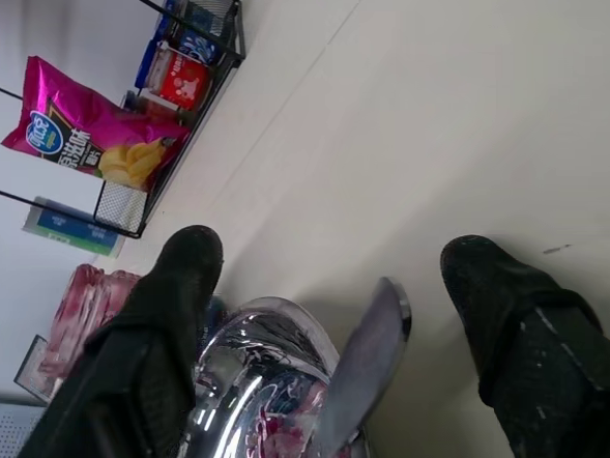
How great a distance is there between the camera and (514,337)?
7.3cm

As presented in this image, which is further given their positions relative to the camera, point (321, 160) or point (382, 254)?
point (321, 160)

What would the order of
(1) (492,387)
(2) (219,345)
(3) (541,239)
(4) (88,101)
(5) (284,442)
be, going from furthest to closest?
(4) (88,101) > (2) (219,345) > (5) (284,442) > (3) (541,239) > (1) (492,387)

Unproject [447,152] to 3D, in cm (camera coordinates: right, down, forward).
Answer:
(4.6, -2.5, 13.4)

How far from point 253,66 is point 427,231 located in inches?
11.55

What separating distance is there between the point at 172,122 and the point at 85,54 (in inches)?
8.27

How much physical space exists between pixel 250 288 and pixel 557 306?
6.55 inches

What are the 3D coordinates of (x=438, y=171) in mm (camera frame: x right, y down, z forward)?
(43, -19, 134)

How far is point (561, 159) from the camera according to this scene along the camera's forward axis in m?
0.102

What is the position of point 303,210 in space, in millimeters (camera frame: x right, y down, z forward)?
(0, -9, 198)

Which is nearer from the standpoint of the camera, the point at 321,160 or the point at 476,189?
the point at 476,189

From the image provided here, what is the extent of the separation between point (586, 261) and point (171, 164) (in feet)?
1.659

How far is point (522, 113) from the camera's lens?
0.116 meters

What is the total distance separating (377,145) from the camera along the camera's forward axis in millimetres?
167

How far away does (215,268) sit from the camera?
4.09 inches

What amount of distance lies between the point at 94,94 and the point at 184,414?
491 millimetres

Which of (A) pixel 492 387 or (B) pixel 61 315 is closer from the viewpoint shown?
(A) pixel 492 387

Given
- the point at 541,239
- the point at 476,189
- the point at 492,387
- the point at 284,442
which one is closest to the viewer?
the point at 492,387

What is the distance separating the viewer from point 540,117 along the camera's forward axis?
11.2cm

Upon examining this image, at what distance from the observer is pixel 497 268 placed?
0.276 feet

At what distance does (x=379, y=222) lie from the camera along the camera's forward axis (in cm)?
14.9

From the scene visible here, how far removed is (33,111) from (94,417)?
498 millimetres

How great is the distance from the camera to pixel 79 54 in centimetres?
58.4
